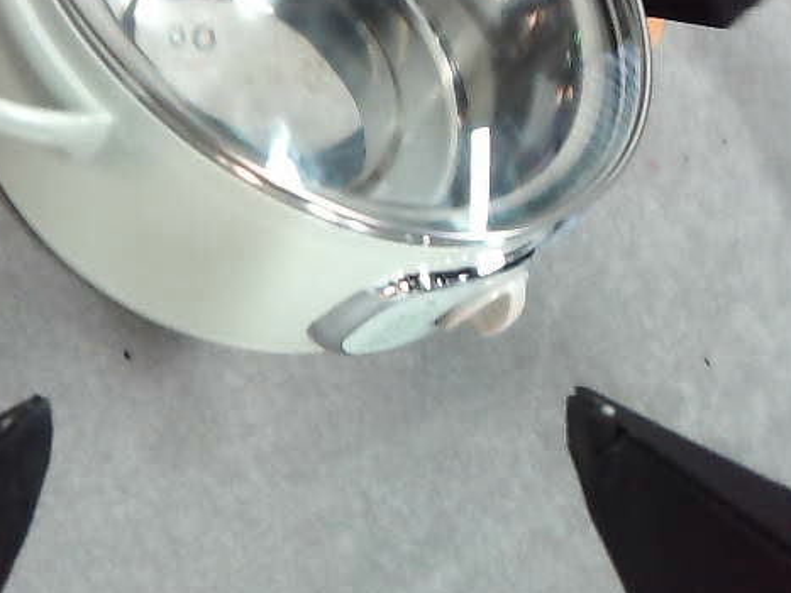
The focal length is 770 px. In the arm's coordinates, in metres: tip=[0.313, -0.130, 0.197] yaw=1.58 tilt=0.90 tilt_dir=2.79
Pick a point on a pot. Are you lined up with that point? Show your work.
Pot: at (180, 243)
Going straight down, the gripper lands at: (106, 544)
Gap right in the picture ≈ -0.003 m
Gap up in the picture ≈ 0.081 m
Picture right, in the arm's axes = (cos(yaw), sin(yaw)) = (cos(1.58), sin(1.58)) = (-0.009, 1.000)
Picture up, in the arm's axes = (-sin(yaw), cos(yaw)) = (-1.000, -0.009)
Move = gap right · picture right + gap up · picture up = -0.003 · (-0.009, 1.000) + 0.081 · (-1.000, -0.009) = (-0.081, -0.004) m
New position = tip + move = (0.313, -0.130) + (-0.081, -0.004) = (0.232, -0.134) m
Distance to move = √((-0.081)² + (-0.004)²) = 0.081 m
Lined up (within 0.02 m)? 0.081 ≥ 0.02, so no
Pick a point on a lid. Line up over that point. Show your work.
Lid: at (317, 43)
Going straight down, the gripper lands at: (106, 544)
Gap right in the picture ≈ 0.075 m
Gap up in the picture ≈ 0.247 m
Picture right, in the arm's axes = (cos(yaw), sin(yaw)) = (cos(1.58), sin(1.58)) = (-0.009, 1.000)
Picture up, in the arm's axes = (-sin(yaw), cos(yaw)) = (-1.000, -0.009)
Move = gap right · picture right + gap up · picture up = 0.075 · (-0.009, 1.000) + 0.247 · (-1.000, -0.009) = (-0.248, 0.073) m
New position = tip + move = (0.313, -0.130) + (-0.248, 0.073) = (0.065, -0.057) m
Distance to move = √((-0.248)² + 0.073²) = 0.259 m
Lined up to begin with (within 0.02 m)? 0.259 ≥ 0.02, so no
